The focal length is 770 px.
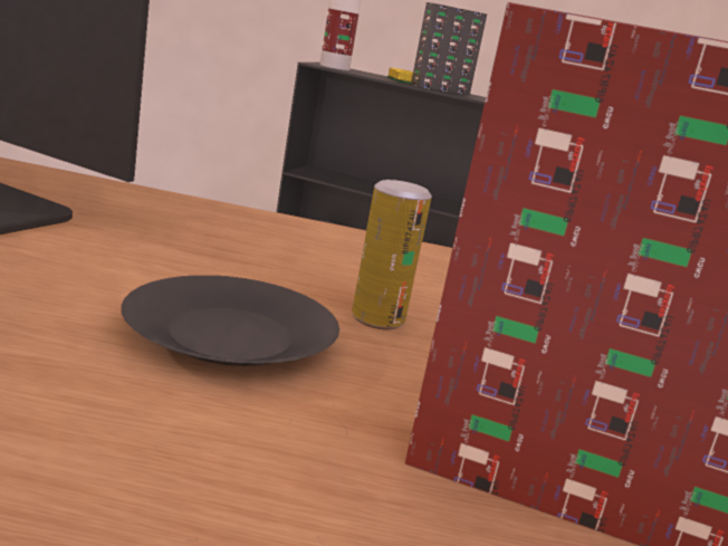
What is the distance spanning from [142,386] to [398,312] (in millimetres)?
259

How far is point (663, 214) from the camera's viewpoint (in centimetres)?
42.0

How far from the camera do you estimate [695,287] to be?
0.424 metres

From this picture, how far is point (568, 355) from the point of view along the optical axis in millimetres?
458

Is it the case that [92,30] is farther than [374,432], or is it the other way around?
[92,30]

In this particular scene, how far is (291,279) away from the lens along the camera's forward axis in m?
0.814

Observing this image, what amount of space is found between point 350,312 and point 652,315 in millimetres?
367

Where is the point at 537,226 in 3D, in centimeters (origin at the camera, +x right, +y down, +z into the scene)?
(10.1, -2.7, 44.5)

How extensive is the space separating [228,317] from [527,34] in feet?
1.231

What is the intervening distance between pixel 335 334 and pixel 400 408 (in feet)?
0.305

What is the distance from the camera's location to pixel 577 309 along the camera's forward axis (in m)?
0.449

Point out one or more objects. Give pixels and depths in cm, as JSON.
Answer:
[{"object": "can", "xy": [390, 254], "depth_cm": 69.9}, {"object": "plate", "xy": [230, 319], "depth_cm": 67.8}]

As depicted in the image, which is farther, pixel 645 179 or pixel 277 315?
pixel 277 315

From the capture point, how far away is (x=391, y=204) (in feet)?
2.252

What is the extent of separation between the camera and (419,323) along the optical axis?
760 millimetres

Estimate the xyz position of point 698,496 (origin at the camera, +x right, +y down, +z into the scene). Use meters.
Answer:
(0.197, 0.132, 0.452)

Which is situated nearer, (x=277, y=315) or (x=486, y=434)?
(x=486, y=434)

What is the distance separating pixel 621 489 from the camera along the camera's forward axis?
46.7 centimetres
